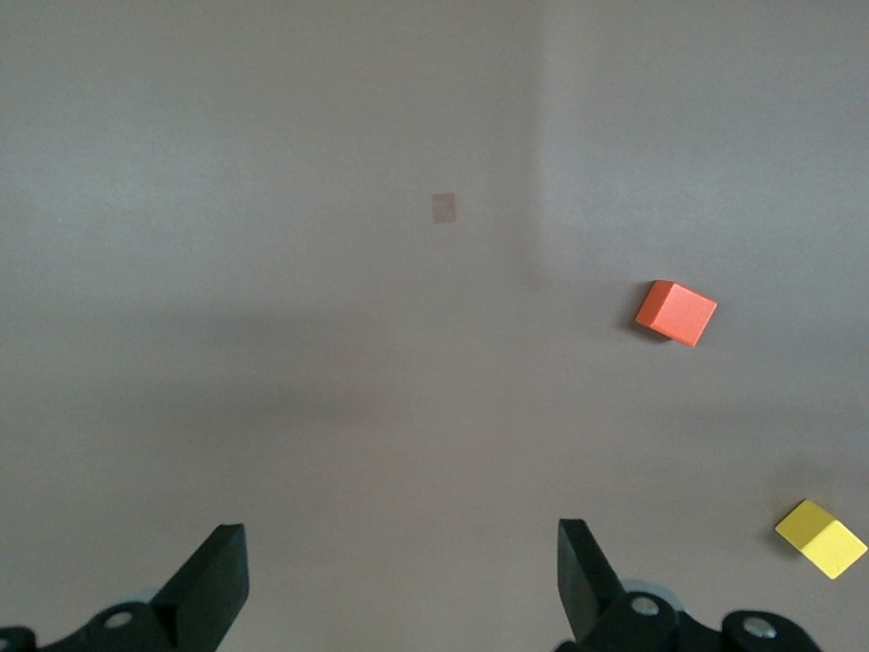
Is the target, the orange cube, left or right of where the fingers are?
right

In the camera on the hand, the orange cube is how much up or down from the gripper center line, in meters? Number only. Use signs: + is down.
-0.05

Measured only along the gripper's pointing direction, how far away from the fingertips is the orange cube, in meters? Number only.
0.35

